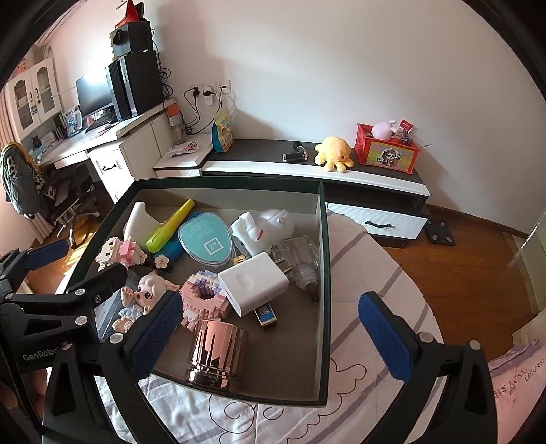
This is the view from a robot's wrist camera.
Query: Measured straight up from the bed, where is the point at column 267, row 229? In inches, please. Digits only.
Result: 1.7
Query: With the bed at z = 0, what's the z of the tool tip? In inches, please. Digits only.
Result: 2.9
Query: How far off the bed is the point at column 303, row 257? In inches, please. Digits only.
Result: 0.9
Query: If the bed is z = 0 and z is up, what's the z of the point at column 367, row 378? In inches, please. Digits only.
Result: 0.0
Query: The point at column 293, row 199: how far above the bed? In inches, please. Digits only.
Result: 1.0
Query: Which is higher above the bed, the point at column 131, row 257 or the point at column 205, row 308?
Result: point at column 131, row 257
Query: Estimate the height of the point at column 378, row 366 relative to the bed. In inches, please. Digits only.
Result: 0.0
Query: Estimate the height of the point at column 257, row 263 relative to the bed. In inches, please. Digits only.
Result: 1.7
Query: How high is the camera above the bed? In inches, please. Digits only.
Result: 7.6
